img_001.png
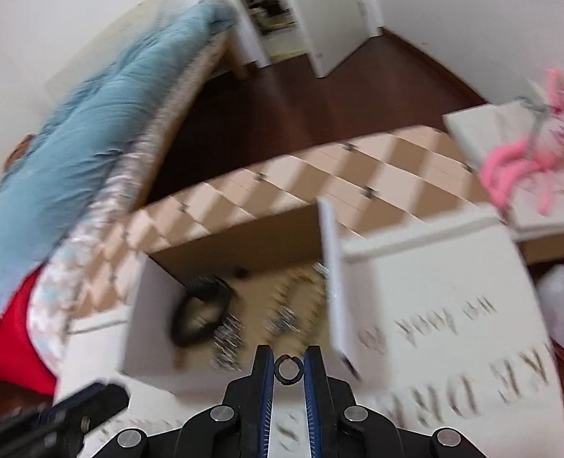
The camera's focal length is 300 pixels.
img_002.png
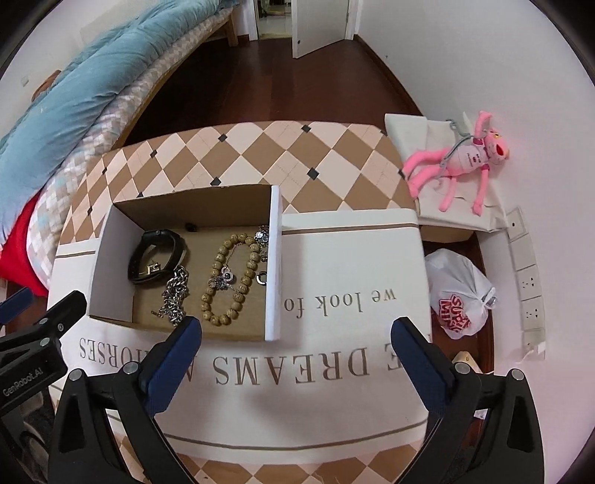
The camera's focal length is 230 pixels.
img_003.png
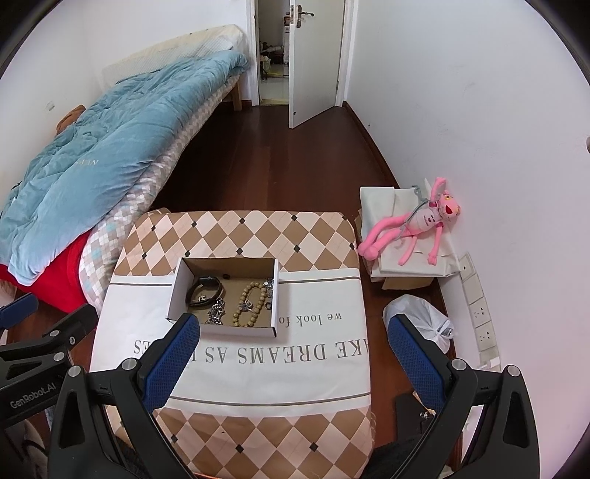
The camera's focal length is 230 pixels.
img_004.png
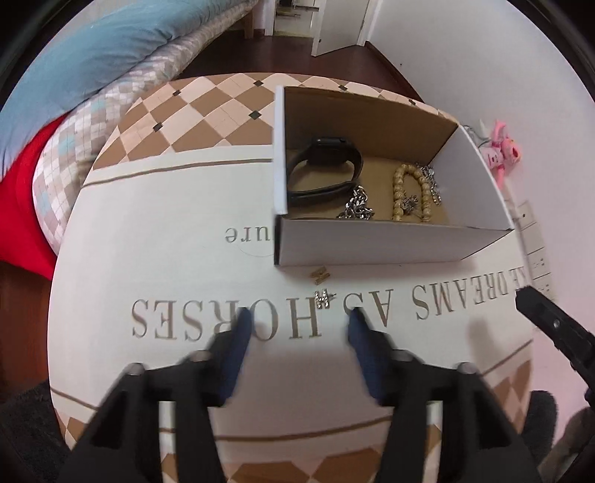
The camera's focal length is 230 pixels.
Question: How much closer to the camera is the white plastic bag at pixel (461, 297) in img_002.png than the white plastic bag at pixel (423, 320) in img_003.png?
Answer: 7.4 inches

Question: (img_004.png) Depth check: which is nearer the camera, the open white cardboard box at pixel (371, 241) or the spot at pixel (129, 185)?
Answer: The open white cardboard box at pixel (371, 241)

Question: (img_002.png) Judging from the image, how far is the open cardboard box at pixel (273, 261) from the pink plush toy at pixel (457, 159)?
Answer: 26.8 inches

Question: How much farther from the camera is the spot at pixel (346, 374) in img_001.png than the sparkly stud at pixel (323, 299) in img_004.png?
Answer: 1.4 inches

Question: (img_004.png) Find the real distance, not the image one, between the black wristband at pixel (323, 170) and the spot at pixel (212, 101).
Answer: 7.0 inches

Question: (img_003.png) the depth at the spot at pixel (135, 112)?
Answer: 31.1 inches

